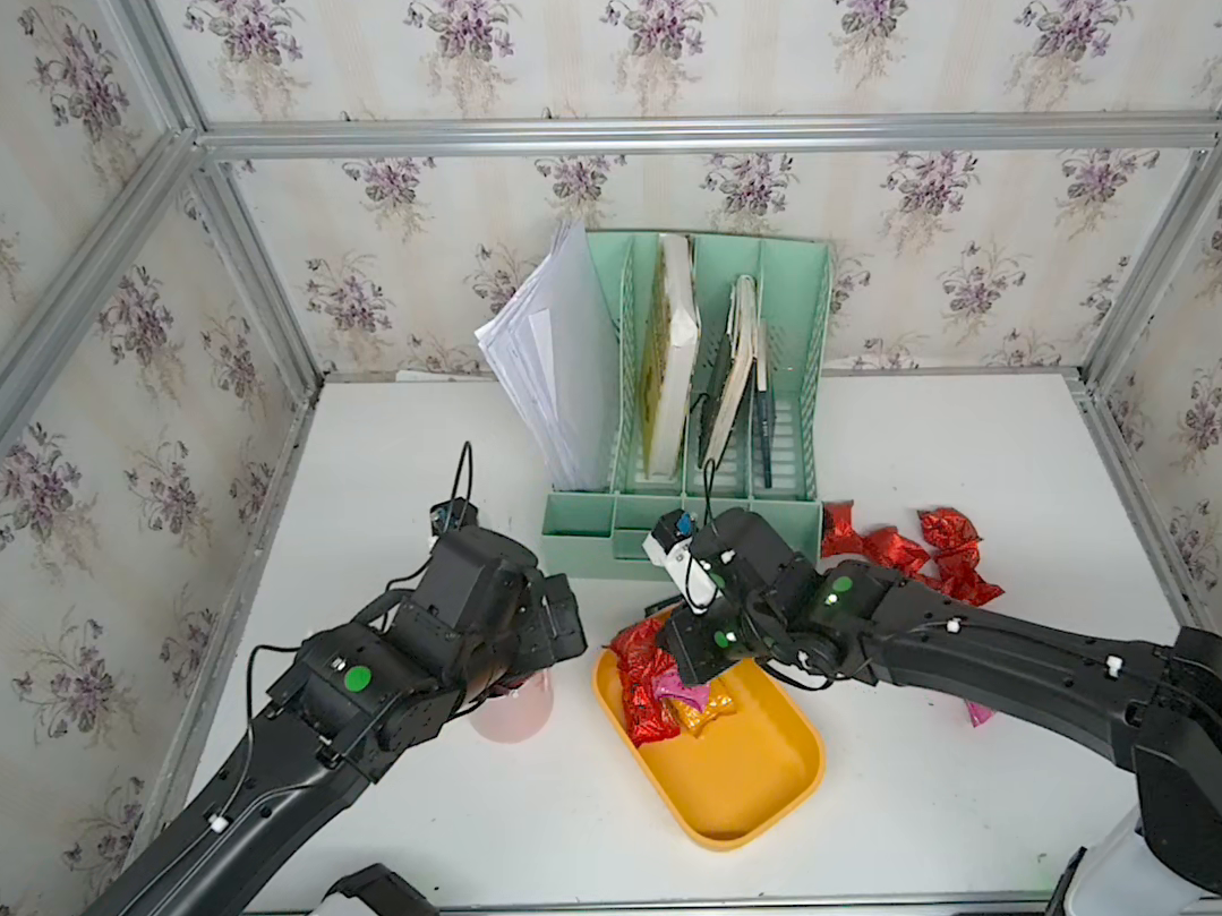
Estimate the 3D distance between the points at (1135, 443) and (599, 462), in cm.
78.2
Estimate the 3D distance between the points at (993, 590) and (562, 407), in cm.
54.9
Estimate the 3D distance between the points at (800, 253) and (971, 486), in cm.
38.8
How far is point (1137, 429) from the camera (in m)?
1.205
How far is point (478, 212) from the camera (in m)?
1.075
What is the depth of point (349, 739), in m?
0.454
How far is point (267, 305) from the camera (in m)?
1.134
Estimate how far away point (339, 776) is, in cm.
45.2
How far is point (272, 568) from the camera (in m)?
1.033
